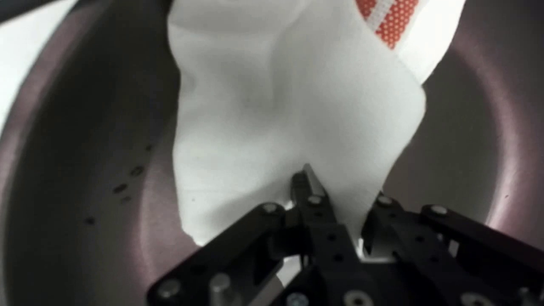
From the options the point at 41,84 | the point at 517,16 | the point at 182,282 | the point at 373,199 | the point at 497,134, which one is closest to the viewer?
the point at 182,282

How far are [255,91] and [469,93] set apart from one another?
0.428 ft

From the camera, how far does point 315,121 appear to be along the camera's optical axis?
13.7 cm

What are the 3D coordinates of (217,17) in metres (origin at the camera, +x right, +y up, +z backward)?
(-0.023, 0.058, -0.132)

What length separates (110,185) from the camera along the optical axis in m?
0.156

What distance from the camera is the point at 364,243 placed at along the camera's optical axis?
0.134 metres

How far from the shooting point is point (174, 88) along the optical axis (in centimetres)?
15.1

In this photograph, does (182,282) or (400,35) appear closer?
(182,282)

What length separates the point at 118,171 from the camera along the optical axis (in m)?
0.155

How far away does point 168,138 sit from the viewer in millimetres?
159

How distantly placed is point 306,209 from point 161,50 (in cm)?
9.3

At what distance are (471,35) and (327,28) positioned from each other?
0.302ft

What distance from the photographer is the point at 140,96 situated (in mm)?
144

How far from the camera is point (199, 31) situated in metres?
0.135

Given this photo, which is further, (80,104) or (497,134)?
(497,134)

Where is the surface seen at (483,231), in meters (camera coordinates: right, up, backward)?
(0.075, -0.028, -0.111)

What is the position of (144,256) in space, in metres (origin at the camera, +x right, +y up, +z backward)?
(-0.072, -0.057, -0.176)

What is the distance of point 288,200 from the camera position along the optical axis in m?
0.159

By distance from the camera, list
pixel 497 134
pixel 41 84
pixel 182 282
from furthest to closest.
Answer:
pixel 497 134 → pixel 41 84 → pixel 182 282

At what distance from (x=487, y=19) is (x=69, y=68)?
191 millimetres

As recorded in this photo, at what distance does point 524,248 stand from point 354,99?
7.6cm

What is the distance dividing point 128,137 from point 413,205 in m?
0.177
